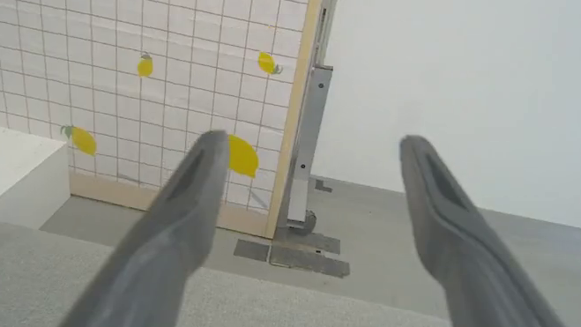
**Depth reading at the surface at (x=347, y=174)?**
43.7 inches

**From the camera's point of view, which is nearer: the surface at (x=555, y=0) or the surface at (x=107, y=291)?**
the surface at (x=107, y=291)

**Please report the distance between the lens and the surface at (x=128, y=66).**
32.9 inches

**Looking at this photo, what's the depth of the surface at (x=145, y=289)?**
2.8 inches

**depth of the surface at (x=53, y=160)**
36.1 inches

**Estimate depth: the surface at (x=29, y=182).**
33.7 inches

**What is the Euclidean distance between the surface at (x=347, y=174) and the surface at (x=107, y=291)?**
41.6 inches

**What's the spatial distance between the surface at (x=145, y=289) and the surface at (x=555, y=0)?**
39.6 inches

